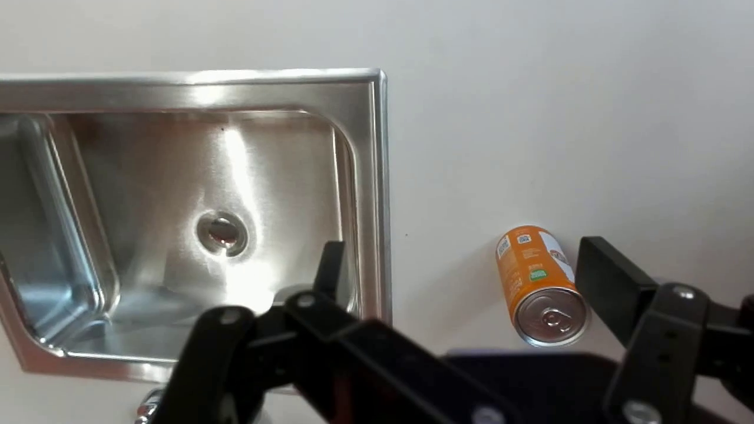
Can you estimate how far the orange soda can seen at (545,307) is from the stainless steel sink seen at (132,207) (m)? 0.517
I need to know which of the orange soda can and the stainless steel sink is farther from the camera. stainless steel sink
